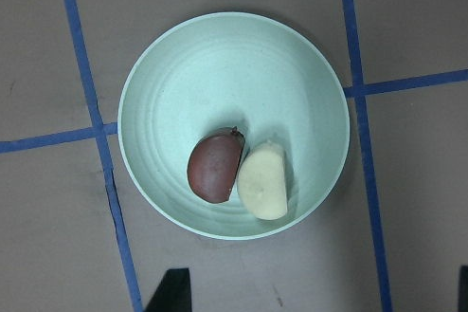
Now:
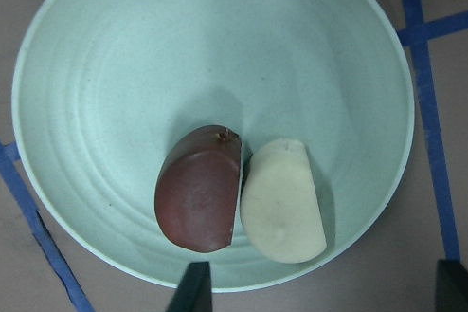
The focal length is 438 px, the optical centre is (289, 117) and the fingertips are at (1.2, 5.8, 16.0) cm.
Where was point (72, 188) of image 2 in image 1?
[140, 154]
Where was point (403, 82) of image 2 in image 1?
[344, 114]
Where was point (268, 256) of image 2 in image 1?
[250, 211]
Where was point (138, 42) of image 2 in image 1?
[195, 73]
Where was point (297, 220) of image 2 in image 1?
[270, 188]
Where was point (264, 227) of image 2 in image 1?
[250, 189]
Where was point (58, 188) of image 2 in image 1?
[132, 153]
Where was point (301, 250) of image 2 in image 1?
[271, 211]
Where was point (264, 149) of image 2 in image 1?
[258, 146]
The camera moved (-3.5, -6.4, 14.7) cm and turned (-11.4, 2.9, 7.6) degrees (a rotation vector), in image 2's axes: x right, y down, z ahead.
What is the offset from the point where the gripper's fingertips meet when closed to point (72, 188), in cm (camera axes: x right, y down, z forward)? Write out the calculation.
Same point in image 1: (140, 154)
Lens distortion: small
Without the rotation = (140, 154) rotated by (11.4, -2.9, -7.6) degrees = (116, 88)
Disparity in y = 88 − 188 = -100 px
Pixels from centre = 88 − 117 = -29 px
Depth = (focal length × move down − pixels from centre × move ahead) / disparity = (438 × (-6.4) − (-29) × 14.7) / (-100) = (-2803.2 − (-426.3)) / (-100) = -2376.9 / (-100) = 23.8 cm
Right of the camera = (x − centre x) × depth / focal length = (72 − 289) × 23.8 / 438 = -11.8 cm
Down from the camera = (y − centre y) × depth / focal length = (188 − 117) × 23.8 / 438 = 3.9 cm
From the fingertips = (right, down, depth) − fingertips = (-11.8, 3.9, 23.8) − (1.2, 5.8, 16.0) = (-13.0, -1.9, 7.8) cm
If I closed now, would that point be between the fingertips? no
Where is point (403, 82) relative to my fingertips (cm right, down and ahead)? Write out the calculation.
Same point in image 1: (344, 114)
Lens distortion: small
Without the rotation = (344, 114) rotated by (11.4, -2.9, -7.6) degrees = (316, 20)
Disparity in x = 316 − 403 = -87 px
Pixels from centre = 316 − 289 = 27 px
Depth = (focal length × move right − pixels from centre × move ahead) / disparity = (438 × (-3.5) − 27 × 14.7) / (-87) = (-1533 − 396.9) / (-87) = -1929.9 / (-87) = 22.2 cm
Right of the camera = (x − centre x) × depth / focal length = (403 − 289) × 22.2 / 438 = 5.8 cm
Down from the camera = (y − centre y) × depth / focal length = (82 − 117) × 22.2 / 438 = -1.8 cm
From the fingertips = (right, down, depth) − fingertips = (5.8, -1.8, 22.2) − (1.2, 5.8, 16.0) = (4.6, -7.6, 6.2) cm
If I closed now, would that point be between the fingertips? no
